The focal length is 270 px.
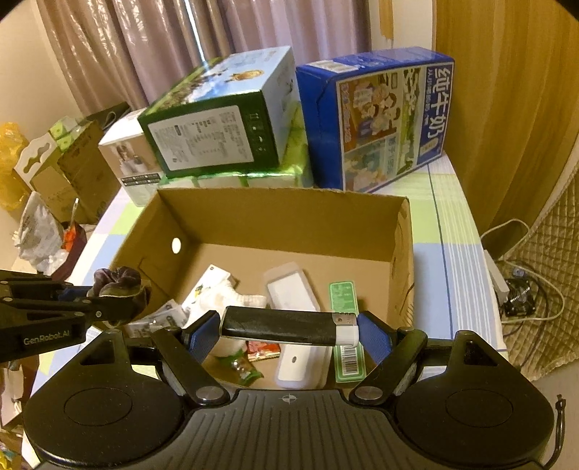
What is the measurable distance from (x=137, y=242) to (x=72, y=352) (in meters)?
0.28

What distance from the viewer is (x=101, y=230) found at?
20.81 inches

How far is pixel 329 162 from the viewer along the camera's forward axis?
15.84 inches

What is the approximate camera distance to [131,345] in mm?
77

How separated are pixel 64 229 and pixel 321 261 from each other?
1238 mm

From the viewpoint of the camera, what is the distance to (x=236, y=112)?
31.1 centimetres

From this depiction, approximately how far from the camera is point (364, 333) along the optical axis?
0.13 meters

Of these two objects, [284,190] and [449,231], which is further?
[449,231]

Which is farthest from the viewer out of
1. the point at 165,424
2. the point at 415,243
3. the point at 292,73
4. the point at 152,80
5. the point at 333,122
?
the point at 152,80

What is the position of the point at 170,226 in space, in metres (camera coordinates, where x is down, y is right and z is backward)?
(-0.036, -0.184, -0.391)

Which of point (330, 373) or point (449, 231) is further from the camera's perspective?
point (449, 231)

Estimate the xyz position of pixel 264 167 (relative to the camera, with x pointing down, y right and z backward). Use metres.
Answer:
(-0.120, -0.036, -0.381)

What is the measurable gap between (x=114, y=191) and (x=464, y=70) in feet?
4.96

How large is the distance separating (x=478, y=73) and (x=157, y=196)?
63.9cm

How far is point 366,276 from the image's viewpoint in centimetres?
36.7

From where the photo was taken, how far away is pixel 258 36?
99.4 cm

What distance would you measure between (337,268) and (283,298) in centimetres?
8.8

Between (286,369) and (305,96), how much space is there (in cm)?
36.0

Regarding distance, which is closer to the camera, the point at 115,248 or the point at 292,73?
the point at 292,73

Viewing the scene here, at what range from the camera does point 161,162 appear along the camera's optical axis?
1.291ft

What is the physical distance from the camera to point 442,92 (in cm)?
36.5

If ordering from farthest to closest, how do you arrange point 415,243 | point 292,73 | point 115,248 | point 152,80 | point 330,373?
point 152,80
point 115,248
point 292,73
point 415,243
point 330,373

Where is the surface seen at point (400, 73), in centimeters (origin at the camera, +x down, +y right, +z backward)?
(-25.3, 15.9, -30.4)
